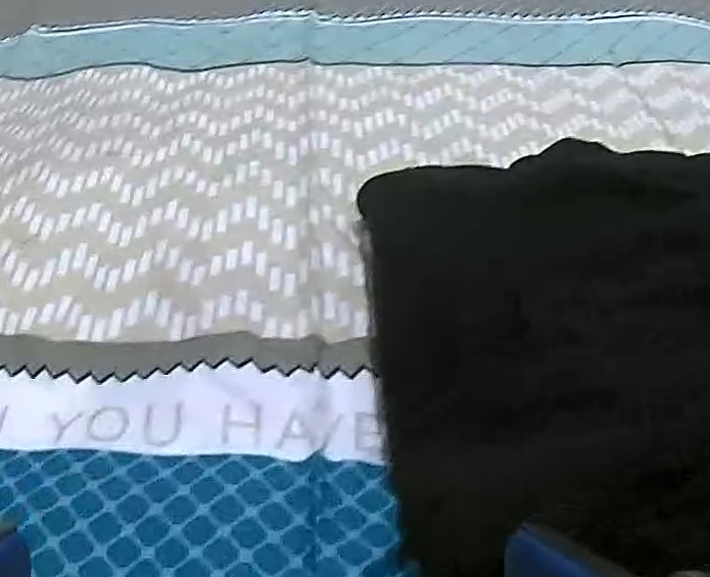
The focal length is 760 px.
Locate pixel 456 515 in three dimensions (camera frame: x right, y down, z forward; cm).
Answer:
(3.2, 6.8, 22.4)

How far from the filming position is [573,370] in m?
0.24

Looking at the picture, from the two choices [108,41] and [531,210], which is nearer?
[531,210]

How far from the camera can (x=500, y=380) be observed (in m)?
0.25

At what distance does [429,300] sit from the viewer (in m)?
0.29

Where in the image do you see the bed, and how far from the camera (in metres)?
(96, 226), 0.377 metres

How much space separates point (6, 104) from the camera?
0.48 meters

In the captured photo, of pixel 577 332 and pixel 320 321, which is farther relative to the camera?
pixel 320 321

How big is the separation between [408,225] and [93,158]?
20.4 centimetres

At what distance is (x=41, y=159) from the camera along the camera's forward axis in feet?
1.38

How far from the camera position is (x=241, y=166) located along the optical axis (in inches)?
16.39

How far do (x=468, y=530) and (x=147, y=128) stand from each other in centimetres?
33.7

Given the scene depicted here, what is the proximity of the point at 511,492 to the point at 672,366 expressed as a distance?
0.237 feet

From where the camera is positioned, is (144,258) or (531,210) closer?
(531,210)

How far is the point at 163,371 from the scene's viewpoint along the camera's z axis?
303 millimetres

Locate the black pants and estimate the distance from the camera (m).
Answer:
(668,369), 0.237 m

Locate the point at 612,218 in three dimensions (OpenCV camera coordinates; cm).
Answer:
(10.8, -3.1, 30.6)

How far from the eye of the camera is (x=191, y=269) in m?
0.35

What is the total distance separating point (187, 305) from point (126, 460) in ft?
0.28
